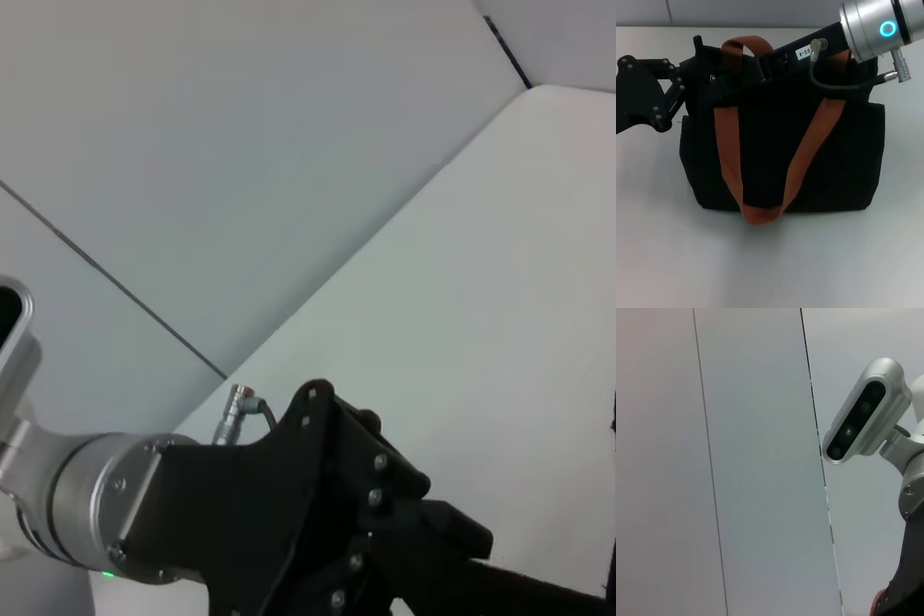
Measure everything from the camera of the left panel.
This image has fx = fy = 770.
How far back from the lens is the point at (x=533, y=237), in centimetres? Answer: 59.0 centimetres.
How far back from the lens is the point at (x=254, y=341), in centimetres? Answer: 76.6 centimetres.
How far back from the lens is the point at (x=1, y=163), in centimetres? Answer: 62.4 centimetres.
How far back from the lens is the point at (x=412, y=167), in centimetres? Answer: 75.7 centimetres.
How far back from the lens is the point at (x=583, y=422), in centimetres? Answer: 45.0 centimetres.
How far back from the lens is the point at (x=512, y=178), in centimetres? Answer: 65.9 centimetres.
